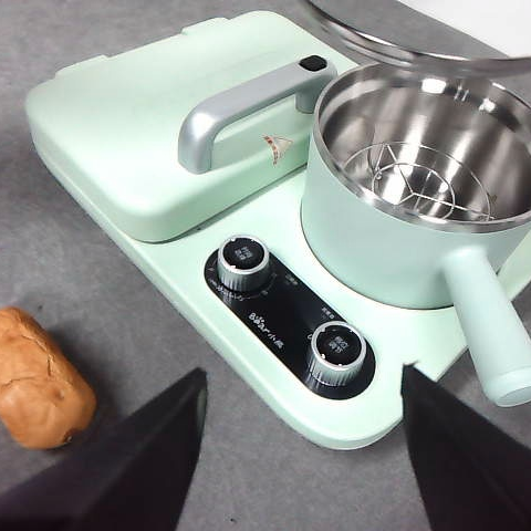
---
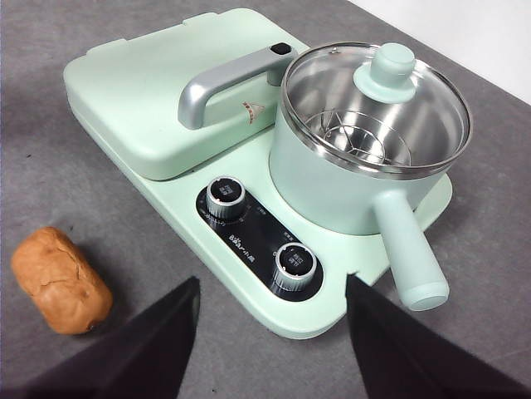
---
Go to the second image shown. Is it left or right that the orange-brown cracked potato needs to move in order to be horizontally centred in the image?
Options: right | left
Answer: right
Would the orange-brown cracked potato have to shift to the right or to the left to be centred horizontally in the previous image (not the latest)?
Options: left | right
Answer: right
